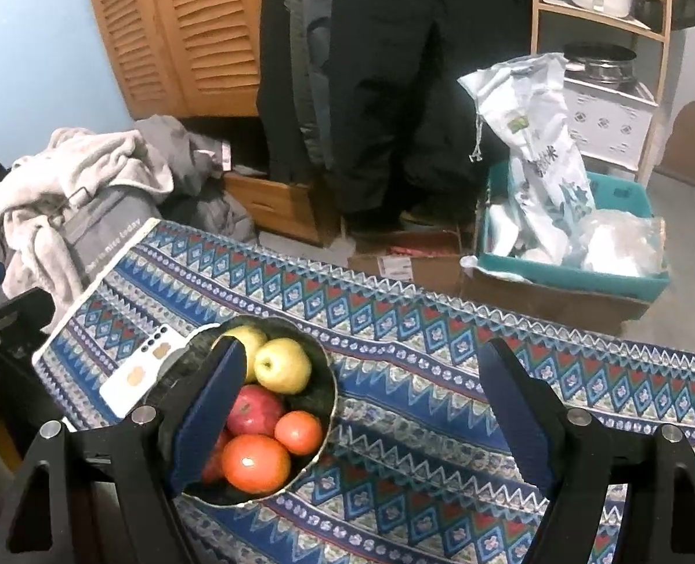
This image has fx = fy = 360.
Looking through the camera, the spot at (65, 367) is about 456 millimetres away.
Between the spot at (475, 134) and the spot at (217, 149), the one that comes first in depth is the spot at (475, 134).
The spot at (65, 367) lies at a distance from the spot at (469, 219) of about 927 millimetres.
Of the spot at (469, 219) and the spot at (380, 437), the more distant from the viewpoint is the spot at (469, 219).
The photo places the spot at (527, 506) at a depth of 284 millimetres.
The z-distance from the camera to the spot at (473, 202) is 665 millimetres.
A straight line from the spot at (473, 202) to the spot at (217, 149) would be 771 millimetres long.
